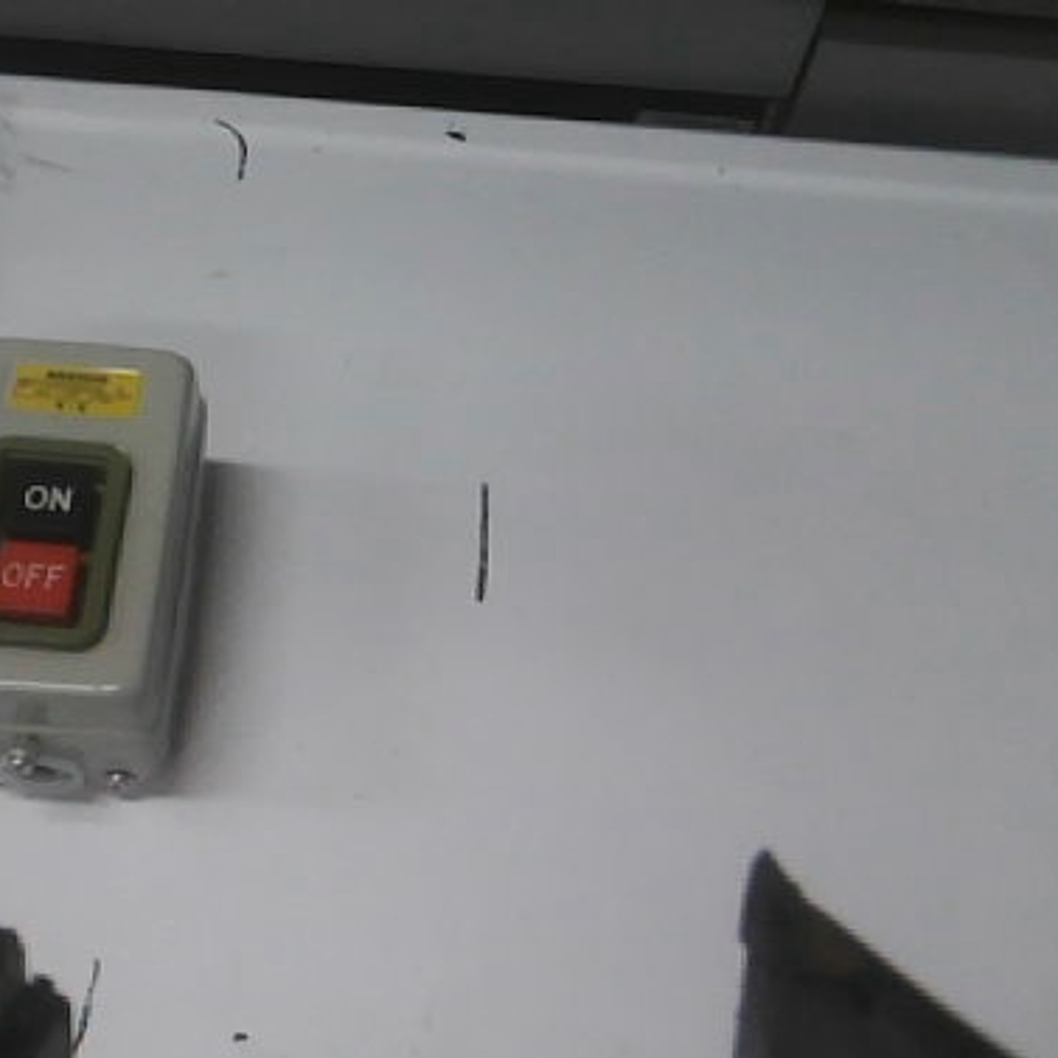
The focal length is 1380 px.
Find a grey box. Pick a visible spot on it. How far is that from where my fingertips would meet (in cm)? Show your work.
Where the fingertips would meet: pixel (403, 1020), depth: about 11.7 cm
Grey box: pixel (49, 571), depth: about 29.8 cm
Forward = object depth - fingertip depth = 29.8 - 11.7 = 18.1 cm
Right of the fingertips: about -7.2 cm
Down from the fingertips: about -4.7 cm
Straight-line distance = sqrt(forward^2 + right^2 + down^2) = sqrt(18.1^2 + (-7.2)^2 + (-4.7)^2) = 20.0 cm
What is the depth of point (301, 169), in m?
0.437
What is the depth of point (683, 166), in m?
0.445
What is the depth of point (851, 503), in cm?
38.4
